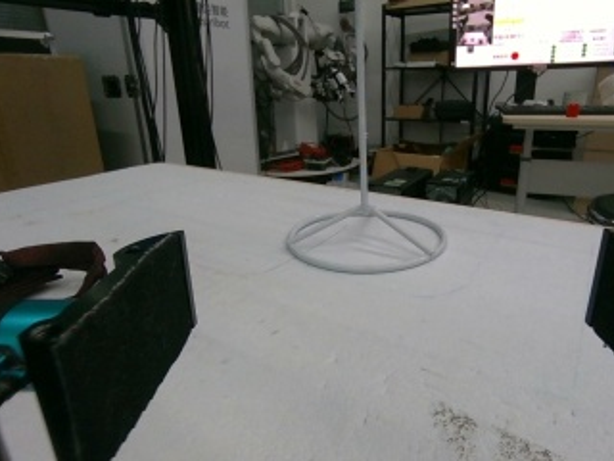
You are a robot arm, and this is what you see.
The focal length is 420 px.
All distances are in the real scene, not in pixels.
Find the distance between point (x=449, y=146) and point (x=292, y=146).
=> Best guess: 125.8cm.
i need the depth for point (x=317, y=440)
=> 16.4cm.
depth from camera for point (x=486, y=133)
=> It's roughly 254.1cm from the lens.
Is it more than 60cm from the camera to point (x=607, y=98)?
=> yes
